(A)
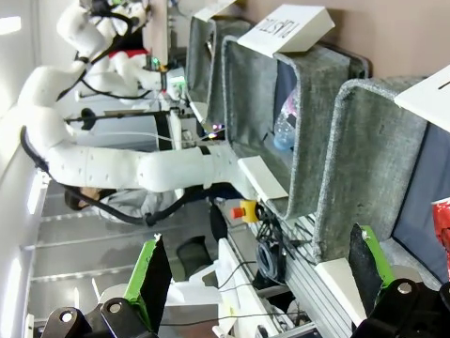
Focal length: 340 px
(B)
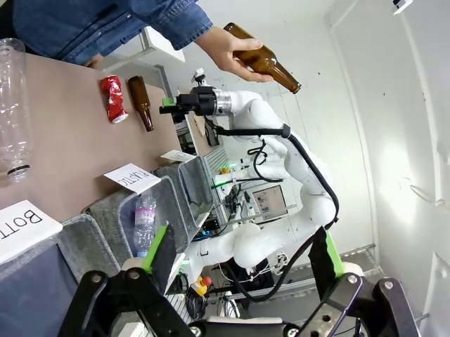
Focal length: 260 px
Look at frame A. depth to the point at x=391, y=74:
34.7 cm
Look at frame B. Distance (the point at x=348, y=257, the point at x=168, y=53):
407.2 cm
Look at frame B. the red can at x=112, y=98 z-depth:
63.1 cm
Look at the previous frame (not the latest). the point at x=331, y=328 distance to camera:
79.6 cm
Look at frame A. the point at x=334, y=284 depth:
34.6 cm
